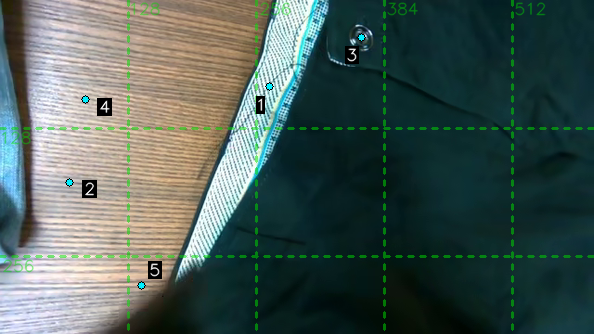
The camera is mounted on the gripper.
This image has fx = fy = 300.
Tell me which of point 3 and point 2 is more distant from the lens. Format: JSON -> {"answer": "point 3"}
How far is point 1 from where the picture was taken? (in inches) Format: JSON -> {"answer_in": 6.3}
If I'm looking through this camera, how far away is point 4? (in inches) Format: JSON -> {"answer_in": 5.4}
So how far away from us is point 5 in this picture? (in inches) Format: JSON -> {"answer_in": 6.2}
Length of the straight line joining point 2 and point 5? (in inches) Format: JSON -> {"answer_in": 2.5}
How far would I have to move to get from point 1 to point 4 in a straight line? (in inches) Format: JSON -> {"answer_in": 3.4}
